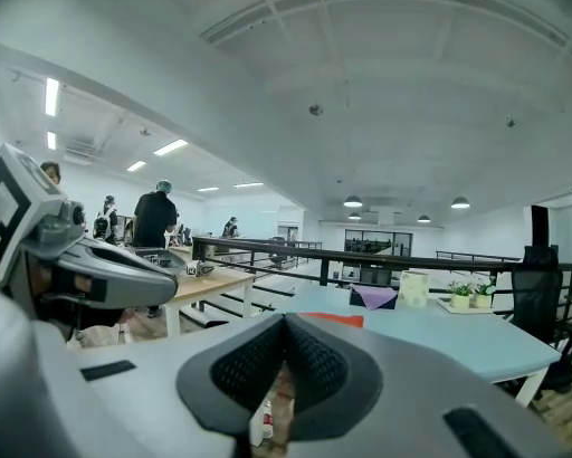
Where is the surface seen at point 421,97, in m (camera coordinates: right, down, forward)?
(2.200, -2.166, 1.869)

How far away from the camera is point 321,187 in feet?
18.265

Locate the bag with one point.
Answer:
(335, 321)

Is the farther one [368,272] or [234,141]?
[368,272]

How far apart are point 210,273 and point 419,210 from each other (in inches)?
291.87

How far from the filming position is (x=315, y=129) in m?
3.149

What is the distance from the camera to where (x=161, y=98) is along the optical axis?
1.104 m

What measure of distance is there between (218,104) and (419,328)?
267.7 centimetres

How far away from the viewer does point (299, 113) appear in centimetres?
280.2

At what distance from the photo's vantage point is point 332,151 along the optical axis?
3765mm

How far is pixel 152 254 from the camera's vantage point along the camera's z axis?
1.059 metres

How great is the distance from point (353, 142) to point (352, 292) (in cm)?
357.6

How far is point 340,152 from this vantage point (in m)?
3.757

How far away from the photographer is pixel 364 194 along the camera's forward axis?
5.690 meters

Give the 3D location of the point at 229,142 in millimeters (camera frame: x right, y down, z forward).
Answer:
(-755, -1158, 2055)

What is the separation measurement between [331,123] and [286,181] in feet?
4.981

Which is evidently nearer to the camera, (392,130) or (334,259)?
(334,259)

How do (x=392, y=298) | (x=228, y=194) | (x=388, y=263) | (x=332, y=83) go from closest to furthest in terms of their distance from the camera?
(x=392, y=298) → (x=388, y=263) → (x=332, y=83) → (x=228, y=194)
